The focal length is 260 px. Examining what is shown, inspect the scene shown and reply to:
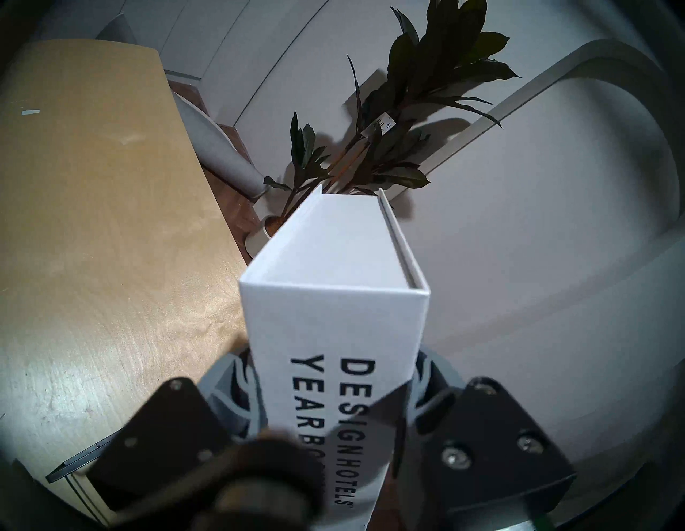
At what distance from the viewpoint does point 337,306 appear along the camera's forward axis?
0.067 meters

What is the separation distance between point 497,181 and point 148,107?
51.05 inches

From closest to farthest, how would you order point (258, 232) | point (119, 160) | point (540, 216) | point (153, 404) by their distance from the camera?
point (153, 404)
point (119, 160)
point (540, 216)
point (258, 232)

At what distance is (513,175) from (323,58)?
1.276 metres

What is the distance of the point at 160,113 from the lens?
0.551m

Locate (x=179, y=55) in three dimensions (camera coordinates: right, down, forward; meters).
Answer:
(-1.128, -1.514, 1.573)

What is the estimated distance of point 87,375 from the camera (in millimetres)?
268

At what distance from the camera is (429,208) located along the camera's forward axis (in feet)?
4.215

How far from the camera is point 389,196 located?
132.0 cm

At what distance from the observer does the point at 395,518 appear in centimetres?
124.2

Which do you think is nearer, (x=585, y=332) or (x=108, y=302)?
(x=108, y=302)

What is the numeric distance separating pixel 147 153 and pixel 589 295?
142.9cm

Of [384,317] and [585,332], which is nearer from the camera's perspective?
[384,317]

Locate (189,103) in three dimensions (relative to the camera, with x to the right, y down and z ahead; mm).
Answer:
(-1070, -1182, 1731)

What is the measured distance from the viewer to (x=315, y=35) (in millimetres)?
1452

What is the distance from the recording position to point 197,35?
4.921 feet

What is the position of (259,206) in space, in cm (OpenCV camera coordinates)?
(-49.3, -37.4, 168.9)

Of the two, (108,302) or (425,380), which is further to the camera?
(108,302)

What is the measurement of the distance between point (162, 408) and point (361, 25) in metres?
1.853

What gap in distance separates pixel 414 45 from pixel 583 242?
3.344 feet

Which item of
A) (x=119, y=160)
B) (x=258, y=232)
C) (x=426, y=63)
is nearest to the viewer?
(x=119, y=160)

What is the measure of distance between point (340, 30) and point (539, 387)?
211.0 centimetres

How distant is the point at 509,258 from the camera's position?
1.112 metres
